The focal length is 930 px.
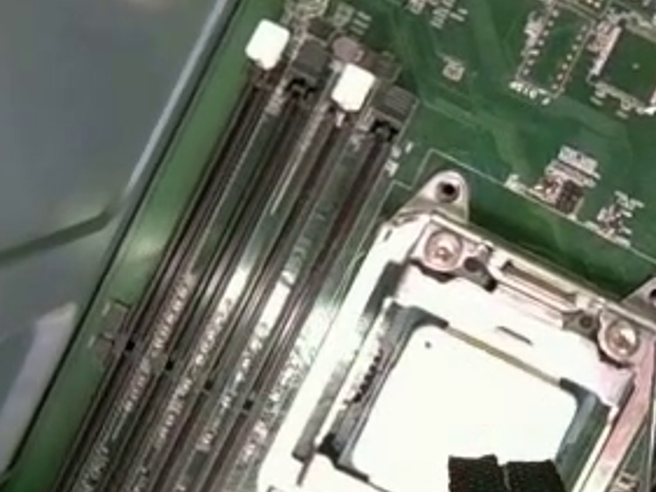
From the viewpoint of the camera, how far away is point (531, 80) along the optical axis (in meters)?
0.208

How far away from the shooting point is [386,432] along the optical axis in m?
0.218

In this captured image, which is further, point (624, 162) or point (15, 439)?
point (15, 439)

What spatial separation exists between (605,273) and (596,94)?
4.2 centimetres

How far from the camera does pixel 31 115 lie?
14.6cm

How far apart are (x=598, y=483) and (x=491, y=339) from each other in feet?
0.146

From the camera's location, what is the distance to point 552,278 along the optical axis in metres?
0.210

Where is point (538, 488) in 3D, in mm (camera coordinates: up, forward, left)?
(-36, 141, -32)

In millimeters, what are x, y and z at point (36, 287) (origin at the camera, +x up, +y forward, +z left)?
(-8, 191, 56)

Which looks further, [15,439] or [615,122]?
[15,439]

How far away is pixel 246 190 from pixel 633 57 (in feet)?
0.312

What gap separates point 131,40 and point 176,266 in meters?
0.068

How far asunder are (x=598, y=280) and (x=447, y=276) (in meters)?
0.036

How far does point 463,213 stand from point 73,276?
87 mm

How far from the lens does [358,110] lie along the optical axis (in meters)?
0.207

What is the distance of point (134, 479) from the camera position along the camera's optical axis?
234 mm

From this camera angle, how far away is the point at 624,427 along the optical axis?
0.709ft

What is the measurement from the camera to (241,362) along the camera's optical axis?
22.6cm

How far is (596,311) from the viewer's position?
0.209 metres

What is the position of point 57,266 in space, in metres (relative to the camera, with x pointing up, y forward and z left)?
(-0.004, 0.196, 0.054)
